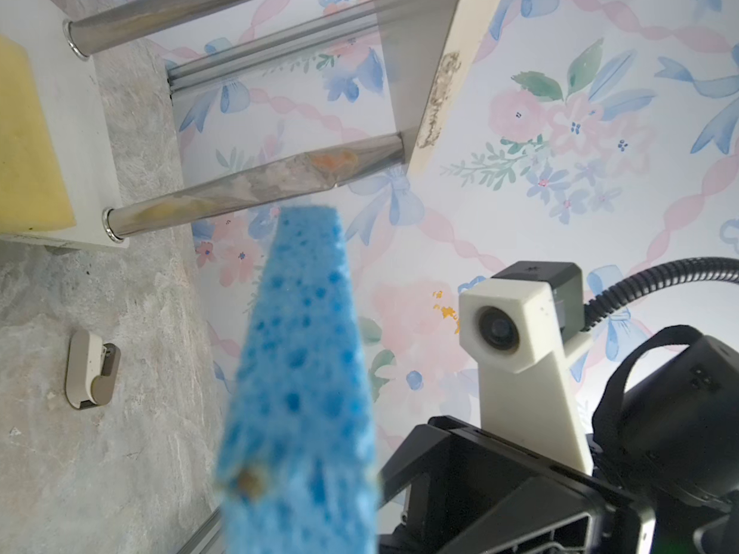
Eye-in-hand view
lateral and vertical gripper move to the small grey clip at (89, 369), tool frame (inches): 8.2 left, then 4.9 down
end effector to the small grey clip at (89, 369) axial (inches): 9.5
